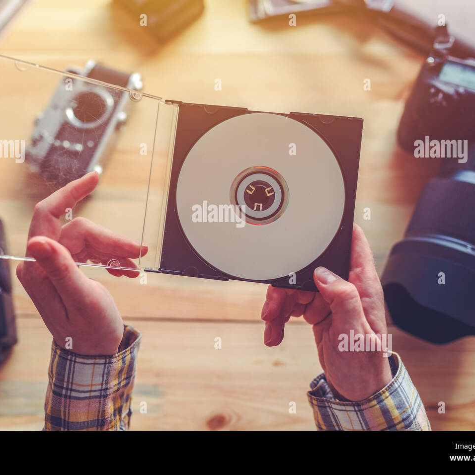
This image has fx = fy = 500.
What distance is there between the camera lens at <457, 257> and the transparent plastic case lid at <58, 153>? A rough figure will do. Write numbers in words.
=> thirty-one centimetres
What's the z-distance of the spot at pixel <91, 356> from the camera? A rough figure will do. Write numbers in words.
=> thirty-four centimetres
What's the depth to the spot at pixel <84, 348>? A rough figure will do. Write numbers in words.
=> thirty-four centimetres
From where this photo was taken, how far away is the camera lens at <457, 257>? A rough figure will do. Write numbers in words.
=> thirty-six centimetres
